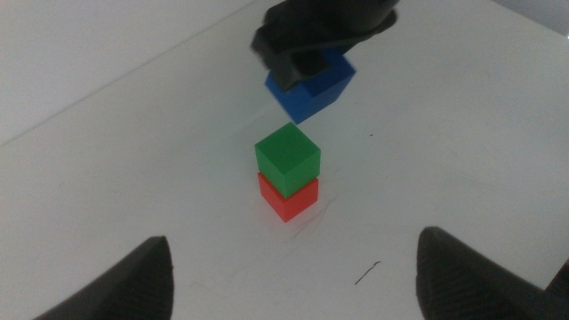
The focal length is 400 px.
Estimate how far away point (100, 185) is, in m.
0.54
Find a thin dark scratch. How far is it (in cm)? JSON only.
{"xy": [376, 263], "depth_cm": 45.0}
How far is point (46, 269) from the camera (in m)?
0.48
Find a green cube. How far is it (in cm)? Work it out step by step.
Location: (287, 152)
Endpoints: (270, 134), (307, 183)
Apparent size = √((307 - 270)² + (183 - 134)²) = 61 px
Actual size ≈ 6.7 cm
Distance = focal length · actual size / apparent size = 400 · 6.7 / 61 = 43.9 cm
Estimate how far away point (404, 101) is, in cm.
58.2
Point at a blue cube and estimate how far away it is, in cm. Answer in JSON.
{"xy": [313, 94], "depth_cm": 30.1}
